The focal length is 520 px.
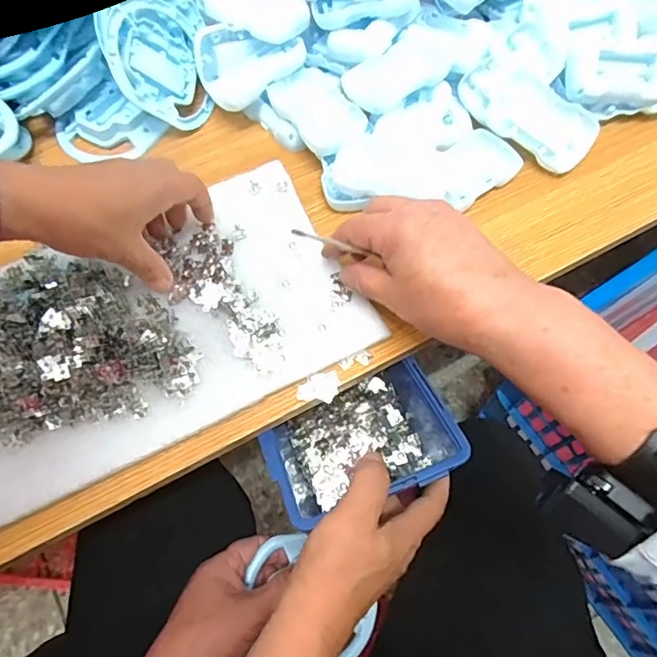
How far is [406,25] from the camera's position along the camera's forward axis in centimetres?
46.1

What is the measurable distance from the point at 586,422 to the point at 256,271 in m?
0.240

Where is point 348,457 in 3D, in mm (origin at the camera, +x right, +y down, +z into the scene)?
(15, 97, 390)

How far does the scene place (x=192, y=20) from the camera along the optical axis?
1.548 ft

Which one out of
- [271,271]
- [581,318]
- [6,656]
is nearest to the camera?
[581,318]

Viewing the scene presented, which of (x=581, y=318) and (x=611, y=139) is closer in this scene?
(x=581, y=318)

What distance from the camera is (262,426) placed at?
0.350 metres

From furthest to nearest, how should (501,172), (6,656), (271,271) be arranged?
(6,656) → (501,172) → (271,271)

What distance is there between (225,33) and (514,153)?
0.884ft

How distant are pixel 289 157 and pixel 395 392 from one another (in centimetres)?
22.5

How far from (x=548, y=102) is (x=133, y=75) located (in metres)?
0.349

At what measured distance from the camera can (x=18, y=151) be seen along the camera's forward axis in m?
0.437

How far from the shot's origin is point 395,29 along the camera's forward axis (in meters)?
0.450

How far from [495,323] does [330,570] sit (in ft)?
0.519

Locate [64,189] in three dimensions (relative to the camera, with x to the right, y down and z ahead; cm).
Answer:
(-14.8, -7.8, 29.0)

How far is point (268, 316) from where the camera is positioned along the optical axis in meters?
0.369

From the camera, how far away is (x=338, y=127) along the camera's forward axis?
43.3 cm

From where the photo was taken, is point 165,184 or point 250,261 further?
point 250,261

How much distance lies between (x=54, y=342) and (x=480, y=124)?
1.249 feet

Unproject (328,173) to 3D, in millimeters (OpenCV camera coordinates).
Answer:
(0, -126, 419)

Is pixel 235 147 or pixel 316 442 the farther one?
pixel 235 147

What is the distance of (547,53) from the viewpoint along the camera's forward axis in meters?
0.449

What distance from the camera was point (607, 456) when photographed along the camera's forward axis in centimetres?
27.1
